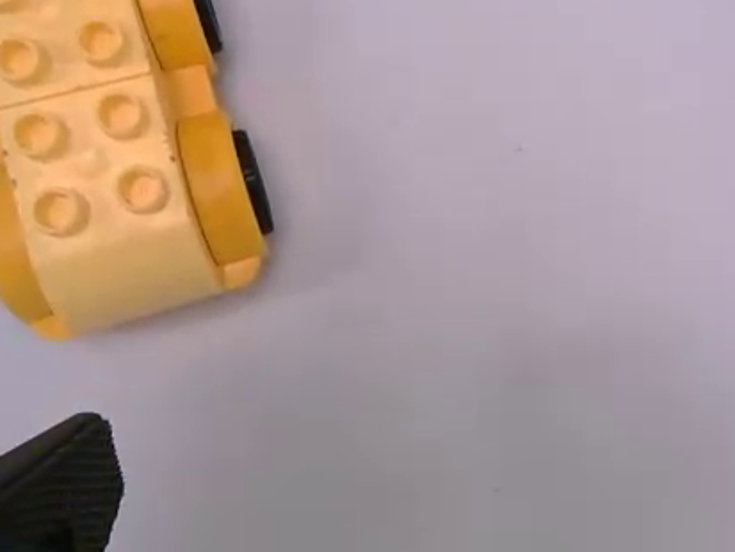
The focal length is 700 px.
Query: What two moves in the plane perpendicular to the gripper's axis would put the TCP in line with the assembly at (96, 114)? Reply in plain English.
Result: The alignment correction needed for the assembly at (96, 114) in the gripper frame is 7.0 centimetres to the left and 2.7 centimetres up.
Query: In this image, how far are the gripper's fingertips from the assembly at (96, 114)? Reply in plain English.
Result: The gap from the gripper tips to the assembly at (96, 114) is around 9.6 centimetres.
